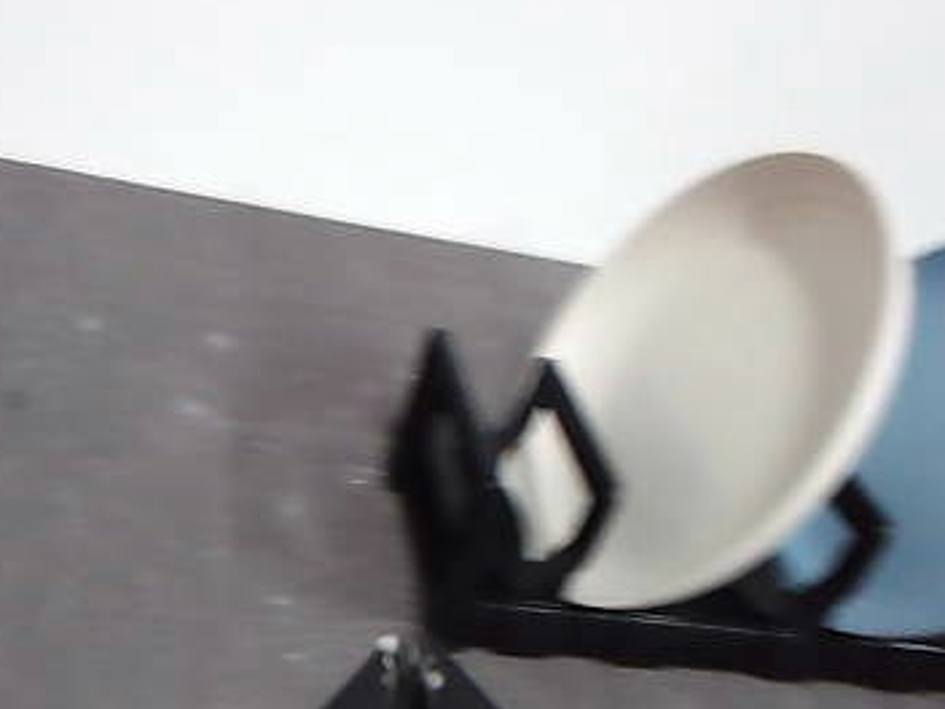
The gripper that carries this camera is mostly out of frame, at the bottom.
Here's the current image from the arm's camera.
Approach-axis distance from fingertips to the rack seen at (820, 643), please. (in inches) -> 12.8 inches or so.
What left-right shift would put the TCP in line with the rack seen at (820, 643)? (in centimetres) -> About 16.8 centimetres to the right, I think.
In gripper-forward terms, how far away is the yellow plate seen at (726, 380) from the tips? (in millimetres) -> Around 375 millimetres forward.
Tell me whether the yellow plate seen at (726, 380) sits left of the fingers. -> no
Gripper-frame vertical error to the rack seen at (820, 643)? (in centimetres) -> The gripper's vertical error to the rack seen at (820, 643), expressed in its own frame, is 18.4 centimetres down.
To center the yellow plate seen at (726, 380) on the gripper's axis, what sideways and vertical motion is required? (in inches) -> It's 5.3 inches to the right and 3.4 inches down.
